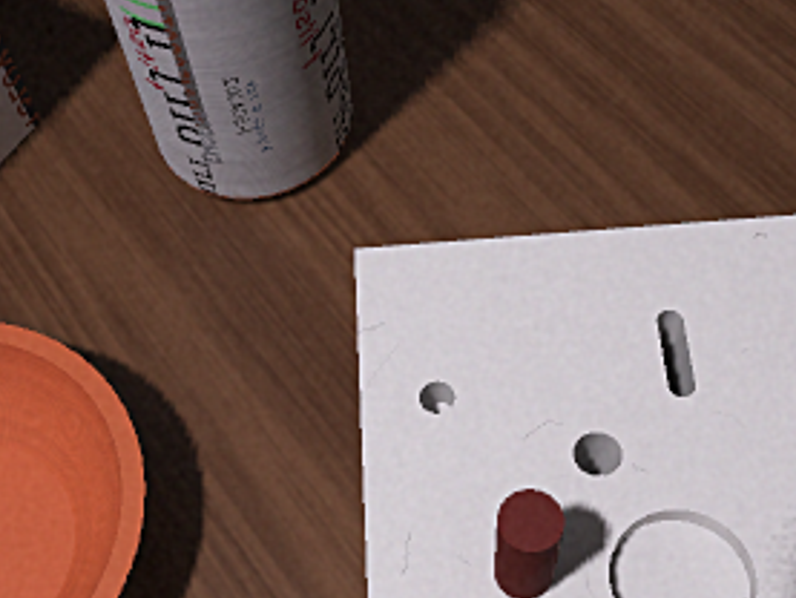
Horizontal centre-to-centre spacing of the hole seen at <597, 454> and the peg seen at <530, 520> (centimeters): 2.4 cm
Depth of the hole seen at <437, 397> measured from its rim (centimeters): 0.8 cm
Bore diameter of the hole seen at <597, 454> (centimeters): 0.8 cm
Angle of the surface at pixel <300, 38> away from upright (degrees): 0 deg
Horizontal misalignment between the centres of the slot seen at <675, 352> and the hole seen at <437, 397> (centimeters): 4.2 cm
